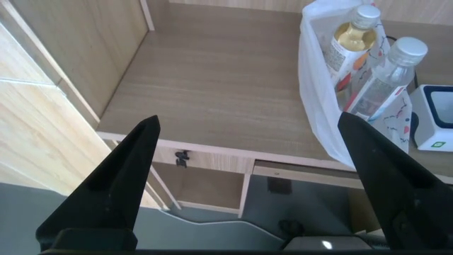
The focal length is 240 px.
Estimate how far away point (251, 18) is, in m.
0.667
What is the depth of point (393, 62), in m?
0.316
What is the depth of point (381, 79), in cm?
33.6
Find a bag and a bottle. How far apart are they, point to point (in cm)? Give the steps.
Bag: pixel (326, 13), depth ≈ 48.1 cm
Bottle: pixel (376, 88), depth ≈ 34.8 cm
Difference across the image ≈ 18.1 cm
Depth difference = 48.1 - 34.8 = 13.3 cm
Distance = √(difference across the image² + depth difference²) = √(18.1² + 13.3²) = 22.5 cm
